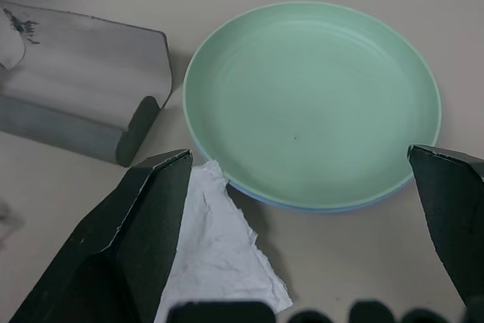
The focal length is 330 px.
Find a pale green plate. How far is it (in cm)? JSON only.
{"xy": [309, 98], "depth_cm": 26.7}
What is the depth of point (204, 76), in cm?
25.8
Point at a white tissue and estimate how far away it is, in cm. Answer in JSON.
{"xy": [219, 265], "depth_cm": 19.3}
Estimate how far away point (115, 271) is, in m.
0.06
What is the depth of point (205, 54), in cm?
26.2
